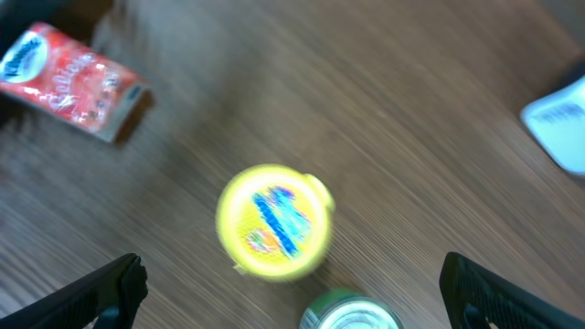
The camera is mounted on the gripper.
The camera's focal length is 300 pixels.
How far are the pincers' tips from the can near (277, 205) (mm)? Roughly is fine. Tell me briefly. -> 51 mm from the fingertips.
